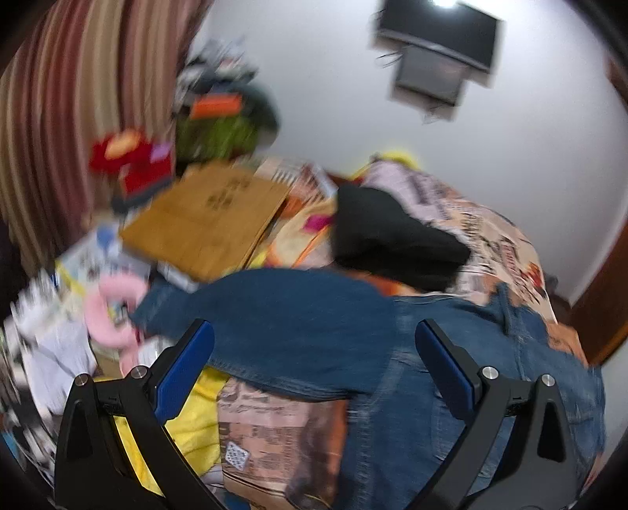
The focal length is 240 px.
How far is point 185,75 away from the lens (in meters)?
1.166

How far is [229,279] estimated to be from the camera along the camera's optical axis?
33.5 cm

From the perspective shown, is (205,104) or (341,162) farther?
(341,162)

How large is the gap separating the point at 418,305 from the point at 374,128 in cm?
132.3

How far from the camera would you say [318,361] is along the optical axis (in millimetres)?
243

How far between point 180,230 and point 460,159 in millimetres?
1520

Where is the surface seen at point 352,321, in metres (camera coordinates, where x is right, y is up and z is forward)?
(0.047, -0.085, 0.288)

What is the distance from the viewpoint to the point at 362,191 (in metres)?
0.480

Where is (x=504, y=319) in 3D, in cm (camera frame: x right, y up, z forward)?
(32.7, -11.5, 30.7)

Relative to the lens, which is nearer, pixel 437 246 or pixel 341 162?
pixel 437 246

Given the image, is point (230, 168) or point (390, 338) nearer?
point (390, 338)

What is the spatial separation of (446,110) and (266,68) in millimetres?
1213

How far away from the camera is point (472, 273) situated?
0.425m

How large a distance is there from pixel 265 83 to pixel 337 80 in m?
0.519

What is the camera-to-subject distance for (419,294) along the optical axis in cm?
38.1

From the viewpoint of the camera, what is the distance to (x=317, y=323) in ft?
0.914

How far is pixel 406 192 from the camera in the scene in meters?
0.633
